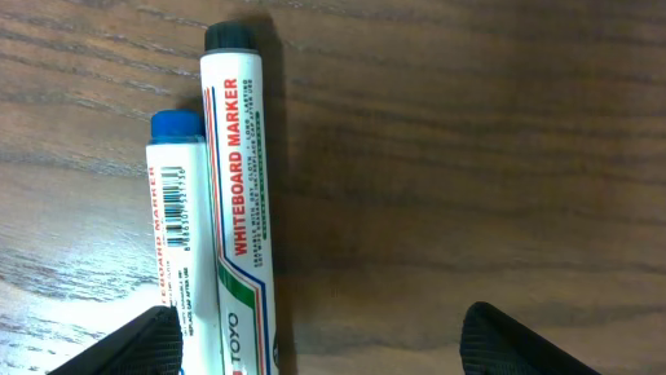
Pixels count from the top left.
(1) Depth to pixel (473, 314), please.
(a) 1.9 cm (b) 19.7 cm (c) 9.0 cm (d) 4.1 cm
Solution: c
(2) Depth to pixel (428, 62), please.
(a) 8.7 cm (b) 12.6 cm
Solution: b
(3) Depth to pixel (334, 304), please.
(a) 12.8 cm (b) 5.3 cm (c) 8.2 cm (d) 3.4 cm
Solution: a
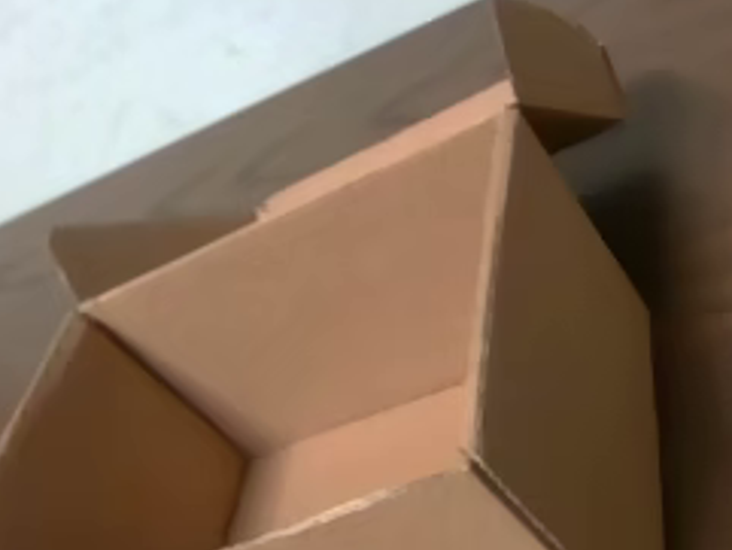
(4) Depth to pixel (366, 98), please.
(a) 44.4 cm (b) 63.6 cm
Solution: b
(5) Depth to pixel (244, 417), please.
(a) 41.7 cm (b) 87.5 cm
Solution: a
(6) Depth to pixel (89, 426), please.
(a) 24.9 cm (b) 55.3 cm (c) 82.3 cm (d) 37.1 cm
Solution: d
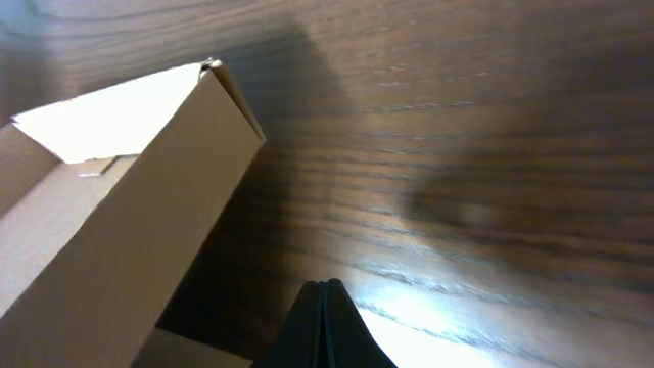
(7) Depth to pixel (471, 289), please.
(a) 8.0 cm (b) 18.0 cm (c) 12.0 cm
Solution: c
(8) Depth to pixel (235, 281), please.
(a) 12.4 cm (b) 17.7 cm (c) 25.4 cm (d) 8.6 cm
Solution: b
(9) Depth to pixel (530, 153), please.
(a) 7.7 cm (b) 3.7 cm (c) 11.2 cm (d) 5.3 cm
Solution: c
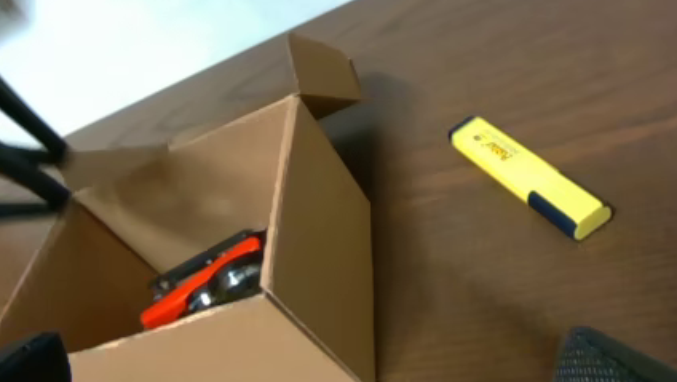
(10) Depth to pixel (626, 219), please.
(a) 46.5 cm (b) 8.1 cm (c) 25.9 cm (d) 14.5 cm
Solution: c
(11) Depth to pixel (261, 210), please.
(a) 10.3 cm (b) 5.5 cm (c) 19.2 cm (d) 35.9 cm
Solution: d
(12) Depth to pixel (570, 306), please.
(a) 24.3 cm (b) 52.7 cm (c) 114.2 cm (d) 11.2 cm
Solution: a
